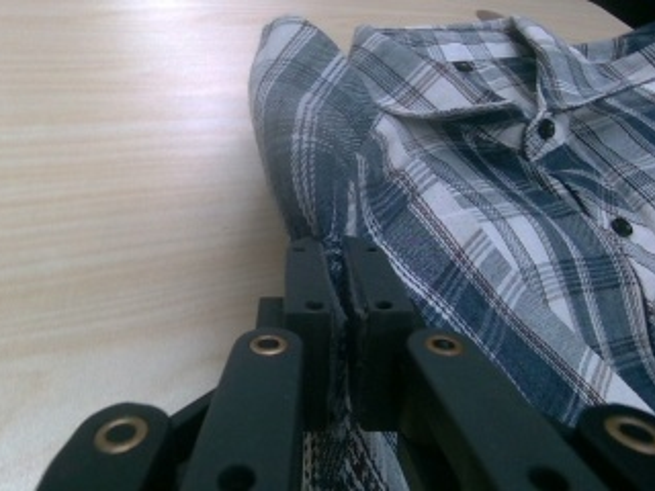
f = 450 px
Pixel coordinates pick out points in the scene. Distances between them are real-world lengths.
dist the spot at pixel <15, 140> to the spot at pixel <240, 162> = 10.5 centimeters
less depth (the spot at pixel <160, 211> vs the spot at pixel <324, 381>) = The spot at pixel <324, 381>
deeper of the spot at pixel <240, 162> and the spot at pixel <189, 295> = The spot at pixel <240, 162>
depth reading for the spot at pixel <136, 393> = 14.4 centimeters
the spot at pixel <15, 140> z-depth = 19.2 centimeters
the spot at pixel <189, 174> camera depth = 21.1 centimeters
